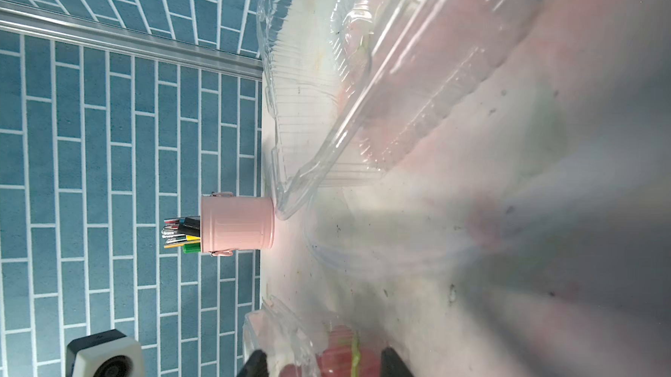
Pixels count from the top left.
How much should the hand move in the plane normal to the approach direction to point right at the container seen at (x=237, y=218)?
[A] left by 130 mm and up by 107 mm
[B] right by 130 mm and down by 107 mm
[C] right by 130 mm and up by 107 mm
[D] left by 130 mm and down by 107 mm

D

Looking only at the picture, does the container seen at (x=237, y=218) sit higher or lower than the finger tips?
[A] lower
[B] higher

B

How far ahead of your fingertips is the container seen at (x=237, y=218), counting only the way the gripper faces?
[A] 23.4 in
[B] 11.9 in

B

